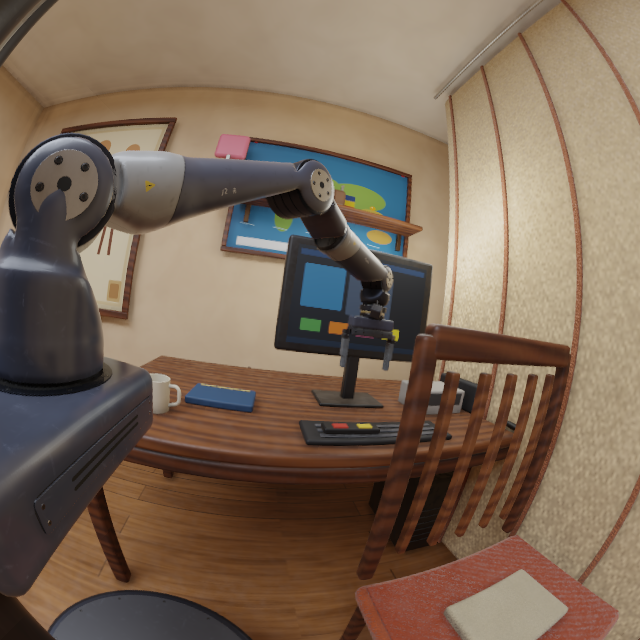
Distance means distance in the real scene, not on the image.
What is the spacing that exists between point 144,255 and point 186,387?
1.08 m

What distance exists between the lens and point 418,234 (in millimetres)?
1883

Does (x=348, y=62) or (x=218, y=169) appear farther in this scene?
(x=348, y=62)

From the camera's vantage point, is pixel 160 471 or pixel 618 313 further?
pixel 160 471

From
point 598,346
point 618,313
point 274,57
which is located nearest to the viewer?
point 618,313

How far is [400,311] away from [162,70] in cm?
232.6

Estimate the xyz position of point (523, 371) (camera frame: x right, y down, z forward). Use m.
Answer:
(0.730, 0.185, 0.803)

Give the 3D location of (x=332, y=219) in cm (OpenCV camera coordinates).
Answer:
(2.2, -17.9, 47.3)

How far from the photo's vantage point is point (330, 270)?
3.335 ft

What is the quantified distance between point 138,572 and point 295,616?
0.62 metres

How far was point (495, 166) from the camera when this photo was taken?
3.187 feet

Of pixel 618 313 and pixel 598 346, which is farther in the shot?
pixel 598 346

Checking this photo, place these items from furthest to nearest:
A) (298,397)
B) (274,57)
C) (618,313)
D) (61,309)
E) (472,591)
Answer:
1. (274,57)
2. (298,397)
3. (618,313)
4. (472,591)
5. (61,309)

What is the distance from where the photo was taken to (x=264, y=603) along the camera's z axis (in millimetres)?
625

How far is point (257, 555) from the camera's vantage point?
2.904ft

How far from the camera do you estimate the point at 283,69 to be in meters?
1.34

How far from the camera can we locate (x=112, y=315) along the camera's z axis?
1.41 meters

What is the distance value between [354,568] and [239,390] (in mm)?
942

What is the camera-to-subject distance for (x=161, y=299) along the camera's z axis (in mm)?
1545

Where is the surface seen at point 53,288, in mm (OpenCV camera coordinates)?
(-208, -25, 145)

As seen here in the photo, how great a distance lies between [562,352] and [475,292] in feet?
2.12

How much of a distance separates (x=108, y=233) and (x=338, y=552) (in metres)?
2.25

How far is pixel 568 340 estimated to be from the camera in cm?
63.0
